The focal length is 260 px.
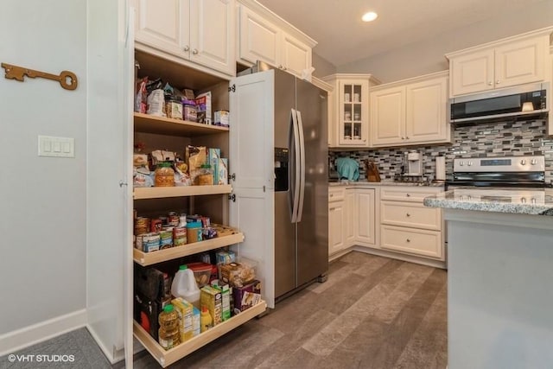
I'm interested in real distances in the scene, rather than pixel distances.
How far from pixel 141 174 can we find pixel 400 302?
2.10 metres

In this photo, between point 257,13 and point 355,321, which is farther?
point 257,13

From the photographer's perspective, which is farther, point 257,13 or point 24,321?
point 257,13

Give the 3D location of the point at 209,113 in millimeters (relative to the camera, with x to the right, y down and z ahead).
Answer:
(-496, -524, 1929)

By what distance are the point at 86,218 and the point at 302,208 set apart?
1.55 m

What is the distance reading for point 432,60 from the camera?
3.36 metres

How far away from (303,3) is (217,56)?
55.4 inches

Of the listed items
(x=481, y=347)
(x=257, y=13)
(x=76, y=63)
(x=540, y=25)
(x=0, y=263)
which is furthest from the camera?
(x=540, y=25)

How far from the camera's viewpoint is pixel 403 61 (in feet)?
11.7

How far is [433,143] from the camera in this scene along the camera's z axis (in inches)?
125

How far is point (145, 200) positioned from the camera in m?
1.97

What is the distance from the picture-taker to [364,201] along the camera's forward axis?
332 centimetres

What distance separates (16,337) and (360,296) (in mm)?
2309

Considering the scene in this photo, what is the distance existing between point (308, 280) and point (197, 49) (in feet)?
6.42

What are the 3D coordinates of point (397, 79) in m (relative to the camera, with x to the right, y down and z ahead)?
(1.69, -1.46, 3.64)

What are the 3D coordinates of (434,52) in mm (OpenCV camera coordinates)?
(2025, -1697, 3346)

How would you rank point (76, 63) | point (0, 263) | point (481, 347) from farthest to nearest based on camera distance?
point (76, 63)
point (0, 263)
point (481, 347)

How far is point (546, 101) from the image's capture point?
2396 millimetres

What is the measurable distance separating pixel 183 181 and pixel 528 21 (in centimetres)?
384

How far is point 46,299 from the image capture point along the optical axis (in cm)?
164

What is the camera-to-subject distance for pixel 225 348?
59.8 inches

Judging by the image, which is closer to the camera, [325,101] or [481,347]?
[481,347]

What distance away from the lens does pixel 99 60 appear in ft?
5.17
